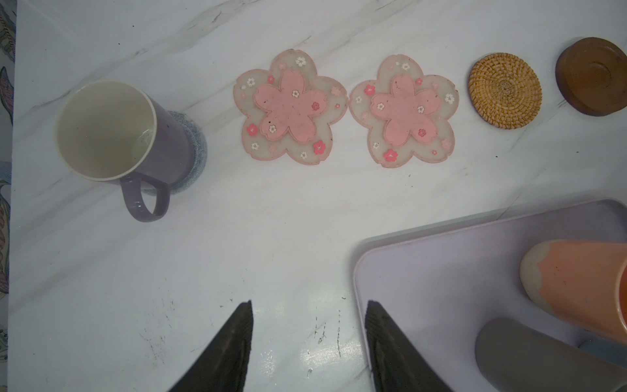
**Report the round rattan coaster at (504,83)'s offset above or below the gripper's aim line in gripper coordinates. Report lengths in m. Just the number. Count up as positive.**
0.075

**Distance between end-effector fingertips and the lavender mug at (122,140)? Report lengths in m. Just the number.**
0.289

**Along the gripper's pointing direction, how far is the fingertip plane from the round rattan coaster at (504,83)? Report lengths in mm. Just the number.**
277

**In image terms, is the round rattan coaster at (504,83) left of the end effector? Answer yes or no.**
No

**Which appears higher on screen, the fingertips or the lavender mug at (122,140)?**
The lavender mug at (122,140)

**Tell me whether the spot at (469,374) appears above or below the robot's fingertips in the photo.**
Below

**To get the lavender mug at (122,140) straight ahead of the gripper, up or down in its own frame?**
up

